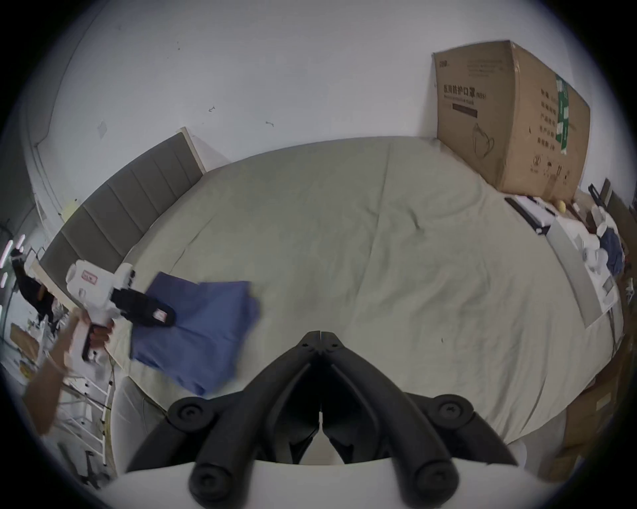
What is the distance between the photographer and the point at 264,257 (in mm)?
367

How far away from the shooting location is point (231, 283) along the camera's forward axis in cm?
32.2

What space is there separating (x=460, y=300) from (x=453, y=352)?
8.3 centimetres

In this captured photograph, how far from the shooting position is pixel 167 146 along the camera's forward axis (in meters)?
0.75

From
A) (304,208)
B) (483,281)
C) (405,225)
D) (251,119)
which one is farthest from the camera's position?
(251,119)

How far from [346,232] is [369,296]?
148 millimetres

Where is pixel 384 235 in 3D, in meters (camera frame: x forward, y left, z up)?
(0.345, -0.126, 0.038)

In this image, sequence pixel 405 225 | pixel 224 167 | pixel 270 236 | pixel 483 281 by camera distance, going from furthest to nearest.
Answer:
1. pixel 224 167
2. pixel 270 236
3. pixel 405 225
4. pixel 483 281

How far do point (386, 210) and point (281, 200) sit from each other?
28.6 centimetres

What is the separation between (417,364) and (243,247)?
395 mm

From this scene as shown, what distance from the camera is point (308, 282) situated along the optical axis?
307 millimetres

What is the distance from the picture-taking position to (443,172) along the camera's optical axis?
48.3cm

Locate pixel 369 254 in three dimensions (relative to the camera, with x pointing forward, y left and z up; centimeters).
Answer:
(32.3, -8.9, 0.2)

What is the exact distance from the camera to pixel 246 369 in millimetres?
223

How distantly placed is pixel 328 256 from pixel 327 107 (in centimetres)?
88.6

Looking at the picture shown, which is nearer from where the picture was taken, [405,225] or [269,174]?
[405,225]

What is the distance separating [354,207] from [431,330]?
0.998 ft

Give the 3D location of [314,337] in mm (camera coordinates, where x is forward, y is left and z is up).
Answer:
(94, 2, -44)

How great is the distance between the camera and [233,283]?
1.059 ft

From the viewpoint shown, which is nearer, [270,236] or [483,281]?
[483,281]

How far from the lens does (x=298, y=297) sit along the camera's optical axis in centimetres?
29.0

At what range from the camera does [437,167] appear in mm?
513

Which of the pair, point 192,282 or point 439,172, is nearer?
point 192,282
